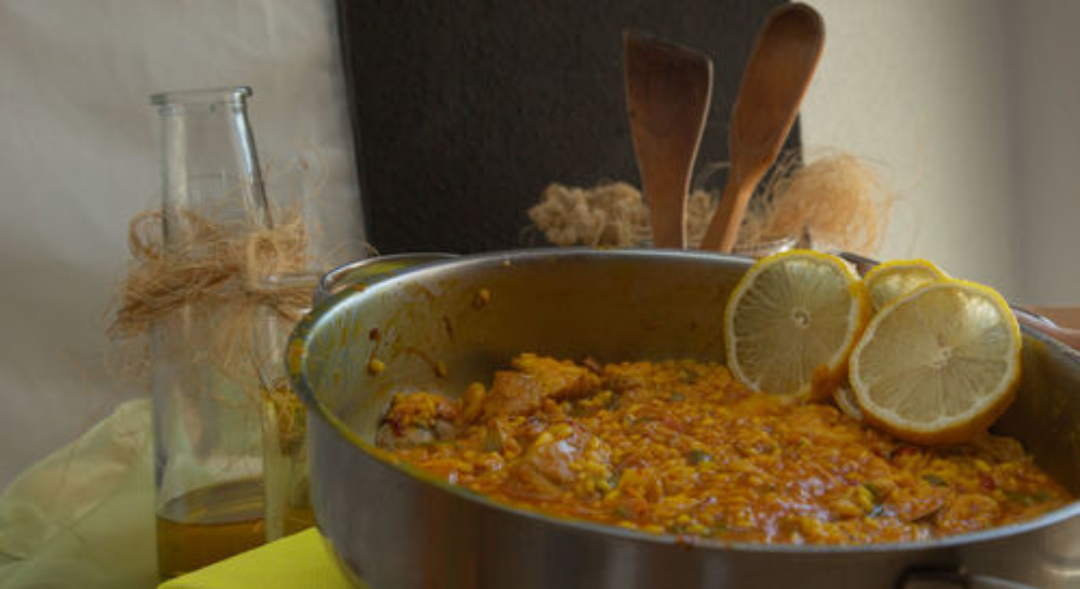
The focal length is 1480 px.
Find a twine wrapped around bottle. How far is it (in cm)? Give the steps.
Location: (210, 283)
Opposite edges: (115, 311), (309, 255)
Span in pixels = sqrt((309 - 115)^2 + (311 - 255)^2) = 202 px
Physical span: about 8.7 cm
Depth = focal length * physical span / span in pixels = 1480 * 8.7 / 202 = 63.7 cm
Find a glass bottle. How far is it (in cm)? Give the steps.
Location: (182, 337)
Opposite edges: (199, 566), (204, 91)
Span in pixels = sqrt((204 - 199)^2 + (566 - 91)^2) = 475 px
Physical span: about 20.8 cm
Depth = focal length * physical span / span in pixels = 1480 * 20.8 / 475 = 64.8 cm
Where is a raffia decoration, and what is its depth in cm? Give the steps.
Location: (772, 212)
Opposite edges: (530, 216), (888, 199)
Span in pixels = sqrt((888 - 530)^2 + (216 - 199)^2) = 358 px
Physical span: about 23.2 cm
Depth = focal length * physical span / span in pixels = 1480 * 23.2 / 358 = 95.9 cm
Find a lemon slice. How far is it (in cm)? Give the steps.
Location: (938, 363)
Opposite edges: (865, 417), (1009, 311)
Span in pixels = sqrt((1009 - 865)^2 + (417 - 311)^2) = 179 px
Physical span: about 7.4 cm
Depth = focal length * physical span / span in pixels = 1480 * 7.4 / 179 = 61.2 cm
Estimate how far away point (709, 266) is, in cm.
69.1
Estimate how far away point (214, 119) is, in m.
0.65
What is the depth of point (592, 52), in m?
1.05
